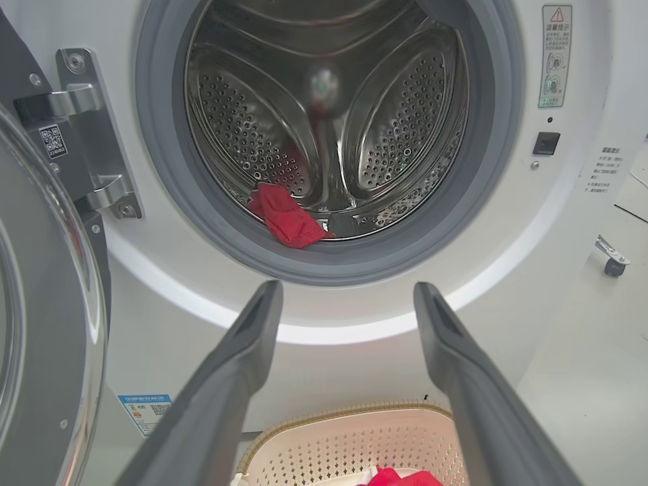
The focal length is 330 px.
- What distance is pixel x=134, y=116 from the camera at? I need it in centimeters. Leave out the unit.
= 26.4
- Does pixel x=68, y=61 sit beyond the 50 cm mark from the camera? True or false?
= false
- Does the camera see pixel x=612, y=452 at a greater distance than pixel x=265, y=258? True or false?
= true
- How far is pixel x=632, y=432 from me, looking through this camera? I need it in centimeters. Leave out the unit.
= 49.2
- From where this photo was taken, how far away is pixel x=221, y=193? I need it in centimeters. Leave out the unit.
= 34.7
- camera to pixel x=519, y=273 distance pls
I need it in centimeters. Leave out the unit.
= 33.7
